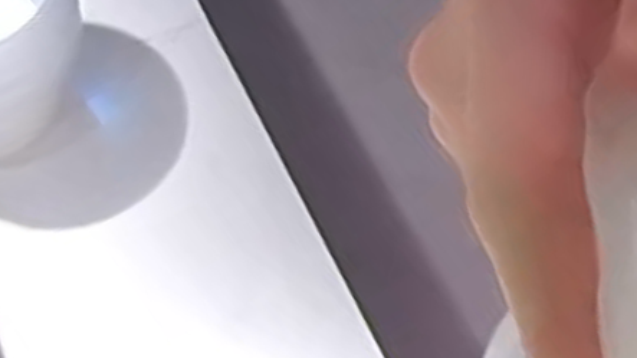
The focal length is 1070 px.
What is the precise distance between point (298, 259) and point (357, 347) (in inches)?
2.15

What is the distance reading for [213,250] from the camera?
53.1 cm

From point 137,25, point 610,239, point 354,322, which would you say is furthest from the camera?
point 137,25

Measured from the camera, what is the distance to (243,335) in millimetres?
504

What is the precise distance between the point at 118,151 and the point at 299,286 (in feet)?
0.407

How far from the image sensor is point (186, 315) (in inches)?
19.95

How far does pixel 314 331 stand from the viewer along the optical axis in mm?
507

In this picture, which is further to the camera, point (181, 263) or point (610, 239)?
point (181, 263)

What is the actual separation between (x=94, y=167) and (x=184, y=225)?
0.059m

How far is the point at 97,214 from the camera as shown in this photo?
544 millimetres

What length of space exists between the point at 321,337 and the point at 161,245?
0.094 meters

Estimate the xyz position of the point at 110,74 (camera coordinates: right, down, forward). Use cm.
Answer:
(-11.4, -5.7, 58.0)

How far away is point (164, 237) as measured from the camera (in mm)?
536

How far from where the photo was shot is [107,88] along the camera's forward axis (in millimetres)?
574

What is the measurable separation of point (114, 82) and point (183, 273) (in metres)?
0.122

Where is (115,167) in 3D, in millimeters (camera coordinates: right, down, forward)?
(-106, -6, 557)

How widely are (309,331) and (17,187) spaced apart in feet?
0.557

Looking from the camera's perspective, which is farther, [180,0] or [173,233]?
[180,0]

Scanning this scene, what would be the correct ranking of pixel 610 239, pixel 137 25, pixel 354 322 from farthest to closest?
pixel 137 25 → pixel 354 322 → pixel 610 239

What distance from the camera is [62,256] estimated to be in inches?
20.84

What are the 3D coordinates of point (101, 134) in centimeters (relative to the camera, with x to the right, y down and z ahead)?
(-11.5, -2.4, 56.4)

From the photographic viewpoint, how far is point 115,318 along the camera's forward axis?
0.507m

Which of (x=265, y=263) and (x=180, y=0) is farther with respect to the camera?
(x=180, y=0)
